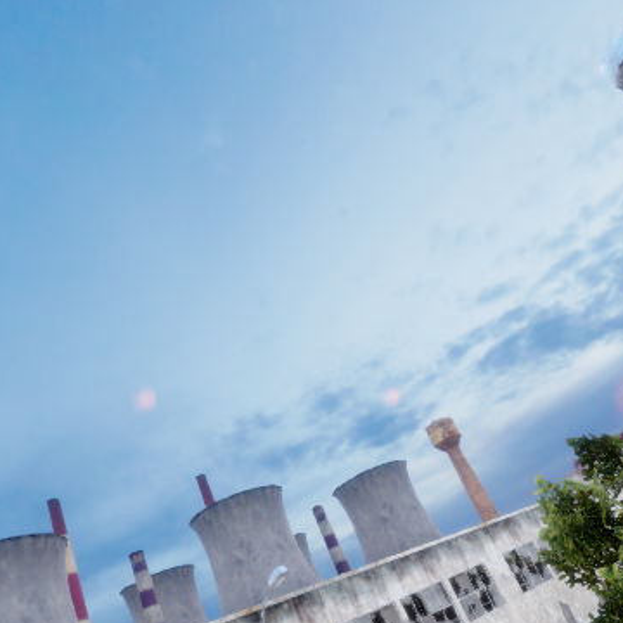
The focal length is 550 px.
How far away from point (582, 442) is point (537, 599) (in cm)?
2694

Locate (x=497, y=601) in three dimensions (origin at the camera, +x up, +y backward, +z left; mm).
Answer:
(-29344, -52171, -18532)

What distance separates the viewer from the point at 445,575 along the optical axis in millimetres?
29755

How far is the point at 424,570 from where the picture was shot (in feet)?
95.8

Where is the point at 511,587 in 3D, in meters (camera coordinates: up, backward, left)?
(-17.01, -31.90, -12.11)

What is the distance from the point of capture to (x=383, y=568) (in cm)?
2774

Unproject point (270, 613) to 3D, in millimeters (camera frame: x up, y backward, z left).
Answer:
(-13620, -22775, 1843)

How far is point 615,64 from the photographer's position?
3.79 metres

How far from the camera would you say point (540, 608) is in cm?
3207

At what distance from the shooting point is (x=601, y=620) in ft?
32.4

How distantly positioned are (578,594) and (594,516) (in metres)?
30.1

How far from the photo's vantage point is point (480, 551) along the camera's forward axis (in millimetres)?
32537

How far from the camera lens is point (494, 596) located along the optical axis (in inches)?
2190

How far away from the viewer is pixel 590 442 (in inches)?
429
